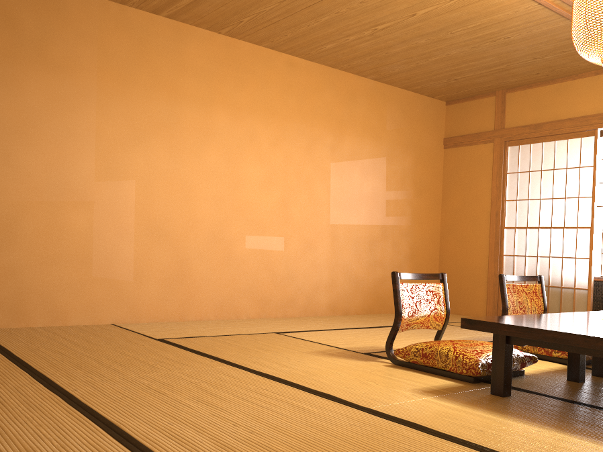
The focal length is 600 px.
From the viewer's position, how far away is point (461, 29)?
193 inches

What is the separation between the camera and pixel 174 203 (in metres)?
4.96

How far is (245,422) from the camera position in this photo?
2.16 meters

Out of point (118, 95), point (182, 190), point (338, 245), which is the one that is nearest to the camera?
point (118, 95)

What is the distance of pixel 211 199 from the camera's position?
5.18m

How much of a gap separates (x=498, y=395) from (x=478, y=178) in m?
4.30

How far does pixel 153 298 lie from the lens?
484 centimetres

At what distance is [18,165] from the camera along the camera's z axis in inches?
166

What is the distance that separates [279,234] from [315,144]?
997 millimetres

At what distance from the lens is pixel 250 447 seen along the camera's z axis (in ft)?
6.21

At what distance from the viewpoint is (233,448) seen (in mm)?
1863

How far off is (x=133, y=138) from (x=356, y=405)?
10.2 feet

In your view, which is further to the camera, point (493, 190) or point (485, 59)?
point (493, 190)

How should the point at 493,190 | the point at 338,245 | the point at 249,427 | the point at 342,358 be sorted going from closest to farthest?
the point at 249,427 < the point at 342,358 < the point at 338,245 < the point at 493,190

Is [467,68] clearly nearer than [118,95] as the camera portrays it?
No

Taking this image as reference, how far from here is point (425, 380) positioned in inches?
121

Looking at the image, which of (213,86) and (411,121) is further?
(411,121)

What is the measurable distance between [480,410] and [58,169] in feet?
11.1

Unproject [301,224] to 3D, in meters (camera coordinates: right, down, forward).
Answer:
(0.00, -0.01, 5.79)

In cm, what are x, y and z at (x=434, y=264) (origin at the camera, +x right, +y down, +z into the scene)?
(156, 45, 702)

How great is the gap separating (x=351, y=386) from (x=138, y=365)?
1.13 metres

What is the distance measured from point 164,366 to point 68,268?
1.73m

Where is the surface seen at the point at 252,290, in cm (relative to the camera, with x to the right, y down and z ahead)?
(-45, 59, 544)
